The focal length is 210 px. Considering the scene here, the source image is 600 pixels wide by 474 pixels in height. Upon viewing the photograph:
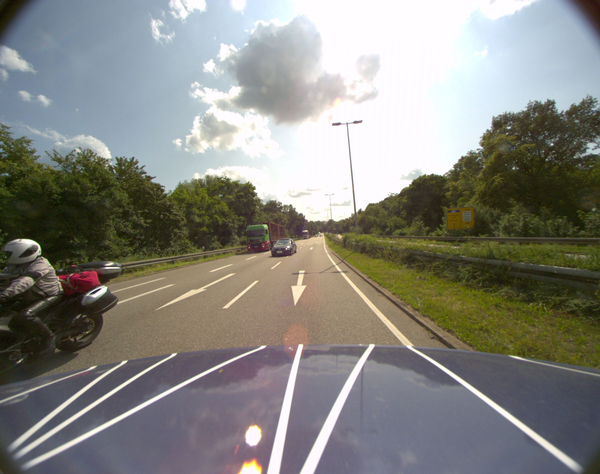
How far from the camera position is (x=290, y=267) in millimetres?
11763

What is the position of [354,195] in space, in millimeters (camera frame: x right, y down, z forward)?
(4162, -3407, 16516)

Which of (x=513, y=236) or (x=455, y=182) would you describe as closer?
(x=513, y=236)

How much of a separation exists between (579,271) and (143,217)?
75.4 ft

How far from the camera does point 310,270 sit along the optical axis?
10.4m

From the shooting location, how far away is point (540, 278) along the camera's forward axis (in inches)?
141

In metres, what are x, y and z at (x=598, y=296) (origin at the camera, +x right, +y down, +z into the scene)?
(3.83, 0.73, 2.71)

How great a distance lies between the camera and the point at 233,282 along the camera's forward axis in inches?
334

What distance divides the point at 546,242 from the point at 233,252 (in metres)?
27.0

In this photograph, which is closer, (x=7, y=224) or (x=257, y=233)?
(x=7, y=224)

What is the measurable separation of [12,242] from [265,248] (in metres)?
18.7

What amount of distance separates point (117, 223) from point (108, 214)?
3.82 ft

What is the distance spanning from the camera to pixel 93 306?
10.0ft

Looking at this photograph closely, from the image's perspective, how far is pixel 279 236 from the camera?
34612 millimetres

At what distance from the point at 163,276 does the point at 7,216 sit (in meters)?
6.45

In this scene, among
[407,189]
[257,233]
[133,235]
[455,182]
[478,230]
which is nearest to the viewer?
[133,235]

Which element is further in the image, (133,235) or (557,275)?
(133,235)

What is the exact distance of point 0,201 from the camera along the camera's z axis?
9.22 m

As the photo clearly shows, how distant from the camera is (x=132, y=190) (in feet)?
58.8

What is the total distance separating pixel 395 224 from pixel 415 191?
1743 cm

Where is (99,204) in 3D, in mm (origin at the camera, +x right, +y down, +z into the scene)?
(-11798, -2063, 12320)

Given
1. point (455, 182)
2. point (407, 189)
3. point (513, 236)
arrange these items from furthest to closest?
point (407, 189), point (455, 182), point (513, 236)

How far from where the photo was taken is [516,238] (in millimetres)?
17577
